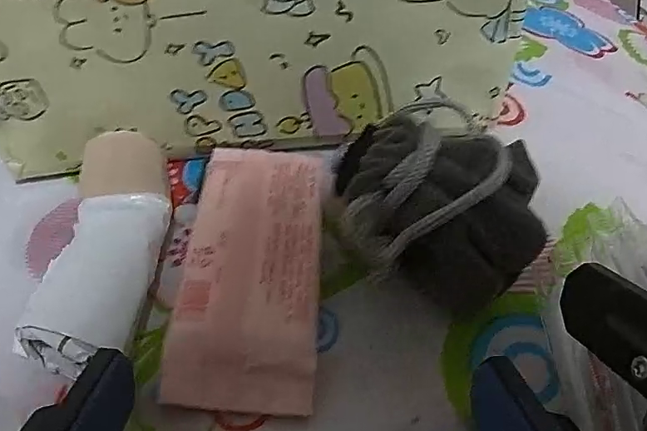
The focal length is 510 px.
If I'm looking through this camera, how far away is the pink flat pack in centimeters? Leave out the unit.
13.6
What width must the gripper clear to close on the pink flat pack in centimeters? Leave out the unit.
3.8
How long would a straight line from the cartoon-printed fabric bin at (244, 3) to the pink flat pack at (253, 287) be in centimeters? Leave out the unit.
8.3
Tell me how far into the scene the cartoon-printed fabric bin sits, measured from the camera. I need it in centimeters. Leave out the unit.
14.3
